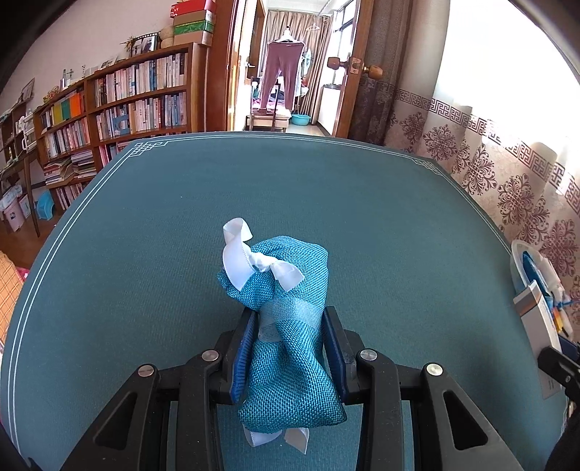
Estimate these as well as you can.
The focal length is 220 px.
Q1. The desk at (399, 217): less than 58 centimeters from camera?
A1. yep

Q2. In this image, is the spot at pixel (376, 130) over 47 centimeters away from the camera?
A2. yep

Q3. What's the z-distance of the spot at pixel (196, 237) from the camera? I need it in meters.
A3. about 0.196 meters

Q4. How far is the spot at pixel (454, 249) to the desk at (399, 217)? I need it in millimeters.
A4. about 90 millimeters

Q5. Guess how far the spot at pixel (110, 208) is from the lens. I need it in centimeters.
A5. about 21.0 centimeters

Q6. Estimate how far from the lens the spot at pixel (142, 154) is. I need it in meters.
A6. about 0.317 meters

